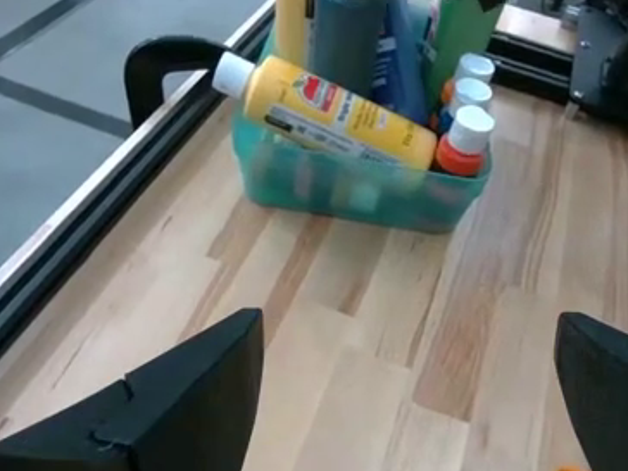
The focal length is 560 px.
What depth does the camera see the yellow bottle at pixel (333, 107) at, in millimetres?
376 millimetres
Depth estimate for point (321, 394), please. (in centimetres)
33.9 centimetres
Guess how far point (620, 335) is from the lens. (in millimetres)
89 millimetres
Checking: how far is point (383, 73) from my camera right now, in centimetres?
43.7 centimetres
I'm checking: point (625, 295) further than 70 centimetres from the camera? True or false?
False
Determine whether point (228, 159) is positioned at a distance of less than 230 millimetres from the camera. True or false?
False
